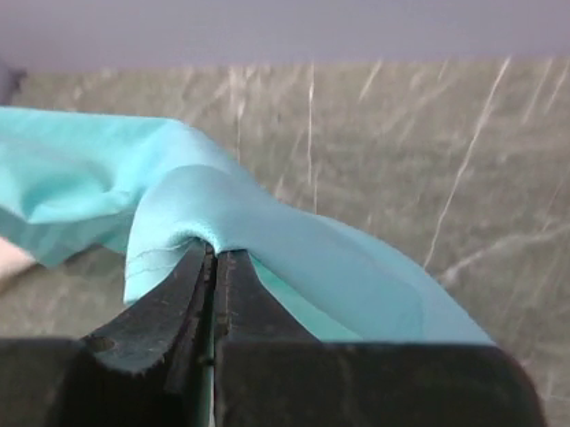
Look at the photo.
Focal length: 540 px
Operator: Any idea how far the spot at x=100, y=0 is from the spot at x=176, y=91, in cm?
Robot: 16.5
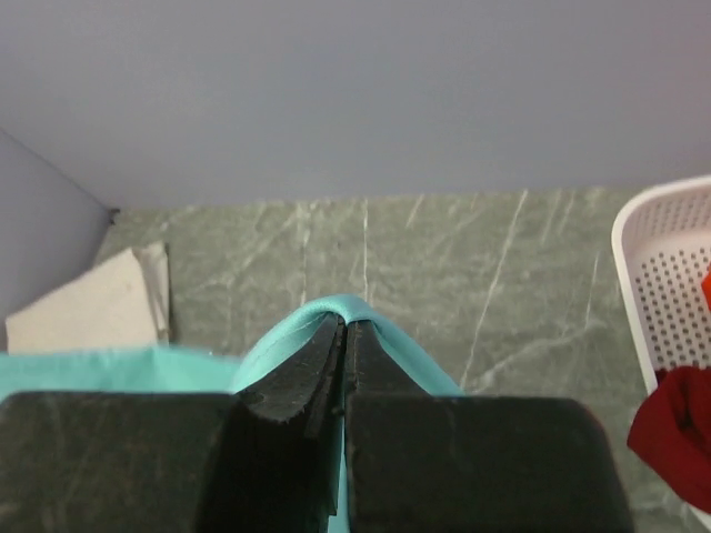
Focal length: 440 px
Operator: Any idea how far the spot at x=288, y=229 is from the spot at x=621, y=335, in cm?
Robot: 49.9
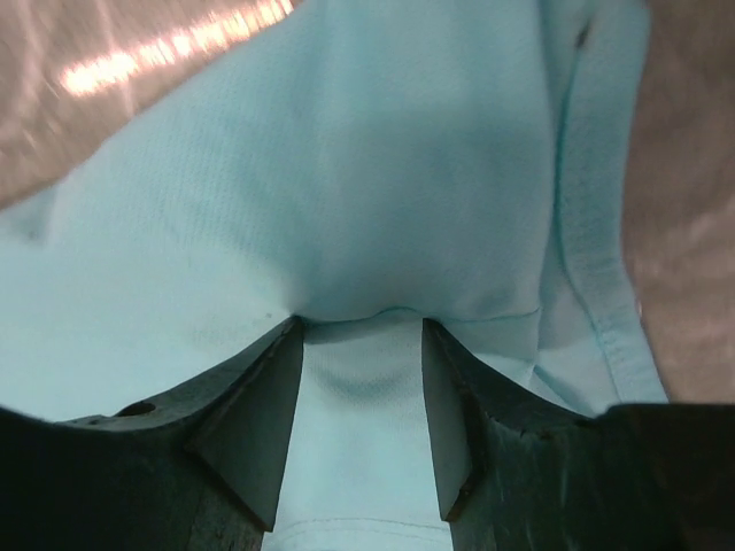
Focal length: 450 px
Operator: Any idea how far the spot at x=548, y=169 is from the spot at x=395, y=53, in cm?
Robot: 4.8
